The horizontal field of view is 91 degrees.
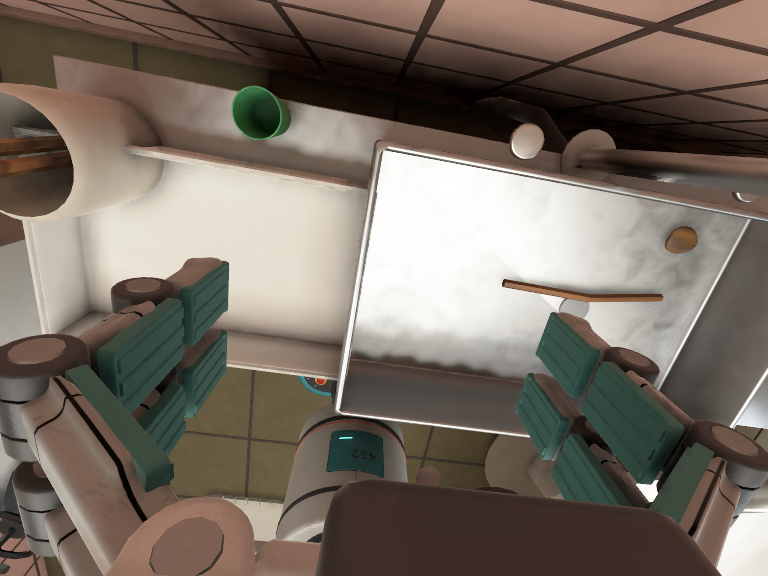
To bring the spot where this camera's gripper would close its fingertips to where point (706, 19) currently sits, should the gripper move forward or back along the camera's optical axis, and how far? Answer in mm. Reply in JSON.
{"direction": "forward", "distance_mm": 235}

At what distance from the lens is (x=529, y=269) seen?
684 mm

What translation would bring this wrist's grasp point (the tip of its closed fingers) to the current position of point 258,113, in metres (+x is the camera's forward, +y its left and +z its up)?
(0.428, 0.192, 0.287)

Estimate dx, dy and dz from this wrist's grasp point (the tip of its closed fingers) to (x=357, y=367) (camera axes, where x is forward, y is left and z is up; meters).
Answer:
(0.577, 0.051, -0.131)

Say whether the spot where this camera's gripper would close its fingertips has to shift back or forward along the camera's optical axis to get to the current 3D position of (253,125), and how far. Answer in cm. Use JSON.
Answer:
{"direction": "forward", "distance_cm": 41.7}

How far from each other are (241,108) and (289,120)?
7.3 cm

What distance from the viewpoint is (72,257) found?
2.057 feet

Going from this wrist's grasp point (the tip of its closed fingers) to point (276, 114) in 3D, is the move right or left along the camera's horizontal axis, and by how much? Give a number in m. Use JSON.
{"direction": "left", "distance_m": 0.165}

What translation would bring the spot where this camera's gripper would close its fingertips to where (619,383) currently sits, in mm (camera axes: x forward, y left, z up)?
(-42, -66, -6)

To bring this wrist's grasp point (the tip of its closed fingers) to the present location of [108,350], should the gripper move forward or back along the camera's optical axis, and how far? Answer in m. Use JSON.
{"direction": "back", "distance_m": 0.071}

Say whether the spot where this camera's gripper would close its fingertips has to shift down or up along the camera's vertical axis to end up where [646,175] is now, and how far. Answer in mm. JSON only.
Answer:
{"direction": "up", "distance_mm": 162}

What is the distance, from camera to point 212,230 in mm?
645

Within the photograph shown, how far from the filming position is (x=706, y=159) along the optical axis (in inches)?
15.27

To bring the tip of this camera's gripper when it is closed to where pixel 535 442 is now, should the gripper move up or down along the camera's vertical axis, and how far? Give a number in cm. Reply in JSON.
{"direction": "down", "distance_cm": 3.7}

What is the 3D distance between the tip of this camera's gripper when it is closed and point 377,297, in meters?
0.548

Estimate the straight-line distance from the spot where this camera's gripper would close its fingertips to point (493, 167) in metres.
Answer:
0.390

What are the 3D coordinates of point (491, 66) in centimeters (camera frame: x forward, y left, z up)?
(75.0, -21.3, 44.0)

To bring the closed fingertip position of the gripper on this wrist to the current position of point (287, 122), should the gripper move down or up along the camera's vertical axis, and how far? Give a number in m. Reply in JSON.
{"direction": "up", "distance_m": 0.266}

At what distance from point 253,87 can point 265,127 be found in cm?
9.4

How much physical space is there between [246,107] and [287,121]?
0.059 m
